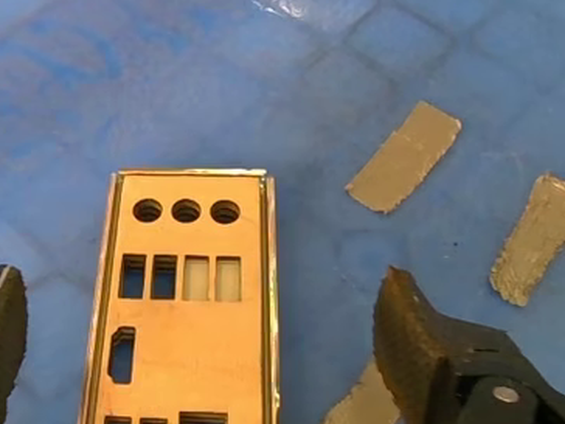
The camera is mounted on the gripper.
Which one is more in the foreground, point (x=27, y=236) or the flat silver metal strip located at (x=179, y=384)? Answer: The flat silver metal strip located at (x=179, y=384).
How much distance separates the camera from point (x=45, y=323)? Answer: 19.0 cm.
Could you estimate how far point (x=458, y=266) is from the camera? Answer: 21.2 cm.
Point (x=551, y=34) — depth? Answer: 28.4 cm.
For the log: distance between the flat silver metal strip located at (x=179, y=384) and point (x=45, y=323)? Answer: 4.8 cm.
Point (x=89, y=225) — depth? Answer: 21.3 cm.
